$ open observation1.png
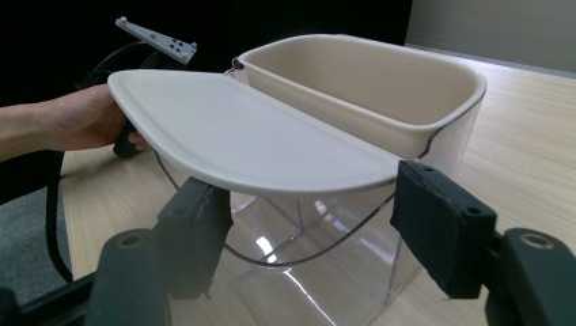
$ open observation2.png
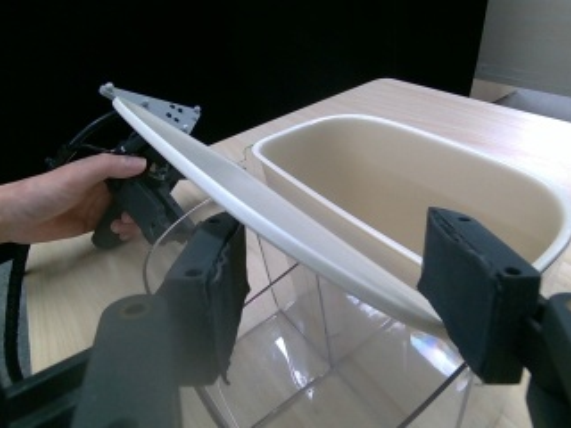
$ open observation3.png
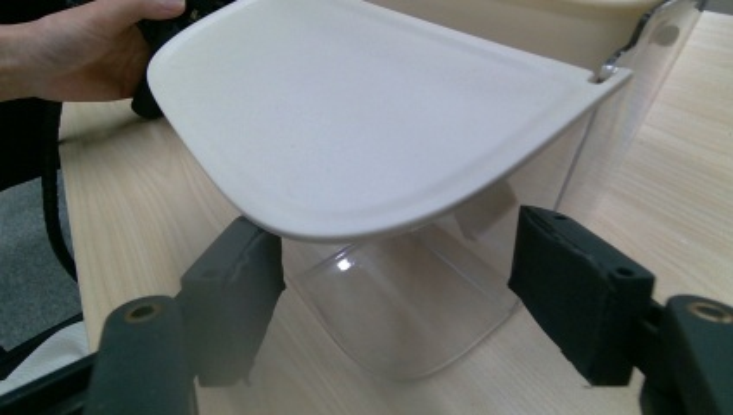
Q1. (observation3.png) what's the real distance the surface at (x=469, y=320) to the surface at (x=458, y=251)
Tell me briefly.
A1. Just about 4.2 centimetres.

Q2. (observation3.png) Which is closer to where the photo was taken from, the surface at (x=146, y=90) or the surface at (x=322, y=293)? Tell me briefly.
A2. The surface at (x=322, y=293), by the look of it.

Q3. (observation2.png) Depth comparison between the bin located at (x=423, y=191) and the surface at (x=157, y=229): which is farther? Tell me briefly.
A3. The surface at (x=157, y=229), I'd say.

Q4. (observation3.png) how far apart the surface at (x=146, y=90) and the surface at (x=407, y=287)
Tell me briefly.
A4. Best guess: 29.6 centimetres.

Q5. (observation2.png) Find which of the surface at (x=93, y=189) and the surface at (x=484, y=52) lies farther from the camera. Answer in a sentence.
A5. The surface at (x=484, y=52) is more distant.

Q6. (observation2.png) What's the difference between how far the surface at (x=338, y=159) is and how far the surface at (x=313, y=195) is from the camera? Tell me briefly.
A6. 7.4 centimetres, approximately.

